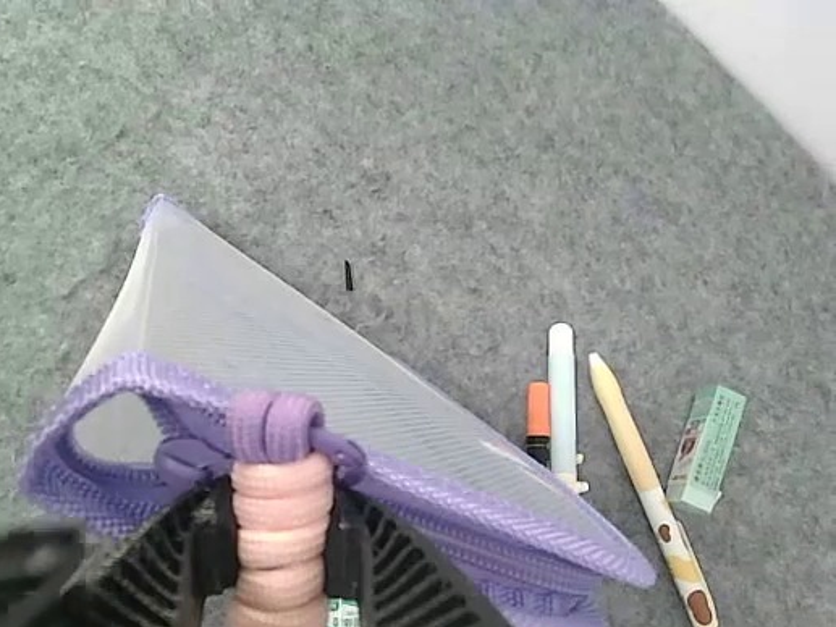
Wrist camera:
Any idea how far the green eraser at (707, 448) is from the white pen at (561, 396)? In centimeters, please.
7 cm.
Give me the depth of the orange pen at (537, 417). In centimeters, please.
33 cm.
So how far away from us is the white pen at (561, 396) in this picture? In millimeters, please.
336 mm.
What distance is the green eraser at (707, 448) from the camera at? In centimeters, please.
33 cm.
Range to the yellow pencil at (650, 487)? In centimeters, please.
33 cm.
